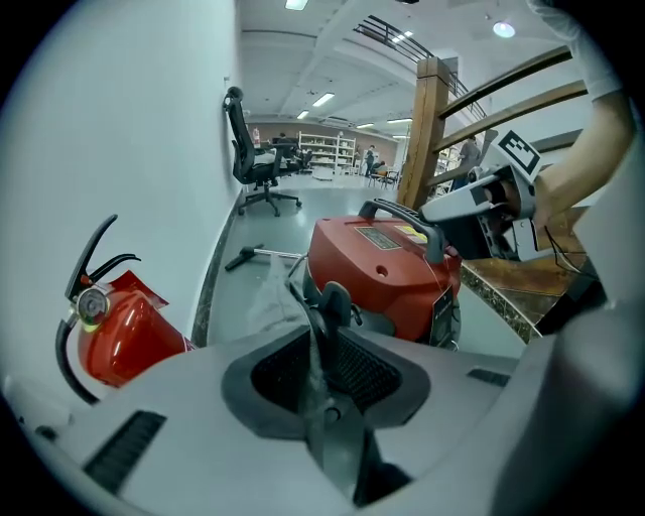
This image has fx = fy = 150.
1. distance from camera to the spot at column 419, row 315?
4.9 inches
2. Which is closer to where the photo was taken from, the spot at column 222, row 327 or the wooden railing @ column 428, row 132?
the spot at column 222, row 327
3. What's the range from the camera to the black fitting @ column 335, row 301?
4.9 inches
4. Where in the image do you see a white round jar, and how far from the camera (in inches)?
can't see any white round jar
